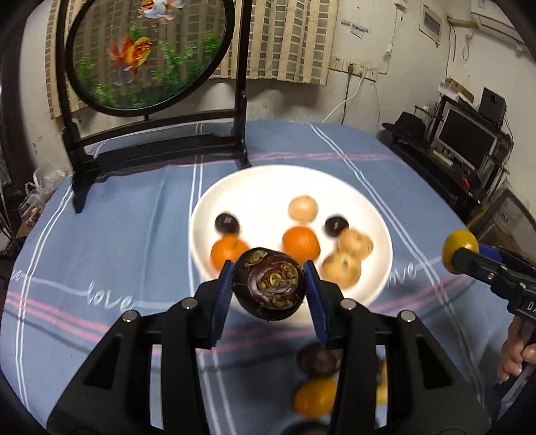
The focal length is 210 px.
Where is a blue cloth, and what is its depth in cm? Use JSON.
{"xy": [110, 259], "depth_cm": 20.5}
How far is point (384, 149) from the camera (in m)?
0.502
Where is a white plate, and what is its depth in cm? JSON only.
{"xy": [257, 195], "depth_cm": 30.9}
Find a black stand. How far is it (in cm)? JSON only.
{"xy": [218, 144], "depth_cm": 36.5}
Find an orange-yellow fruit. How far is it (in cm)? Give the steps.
Pixel: (229, 247)
Edge pixels: (212, 264), (239, 239)
Apparent size = √((239 - 212)² + (264 - 239)²) = 37 px
True size ≈ 3.7 cm
Depth = focal length · true size / apparent size = 210 · 3.7 / 37 = 21.0 cm
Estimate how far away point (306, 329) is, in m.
0.181
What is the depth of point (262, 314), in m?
0.101
